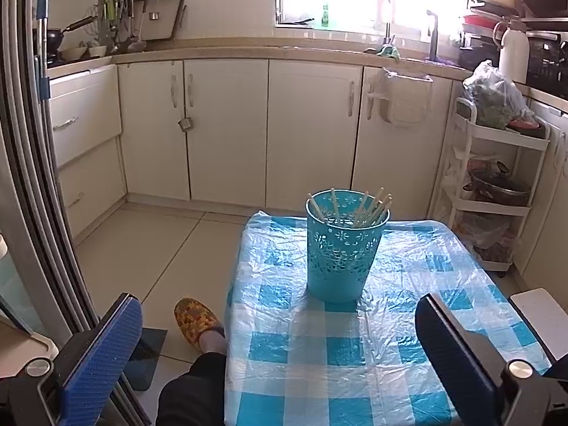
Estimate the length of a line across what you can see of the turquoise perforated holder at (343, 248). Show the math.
True span ≈ 19.2 cm
Edge pixels: (348, 190), (348, 302)
Span in the image = 302 − 190 = 112 px
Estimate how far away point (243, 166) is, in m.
1.48
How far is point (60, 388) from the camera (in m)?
0.06
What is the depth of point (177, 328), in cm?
100.5
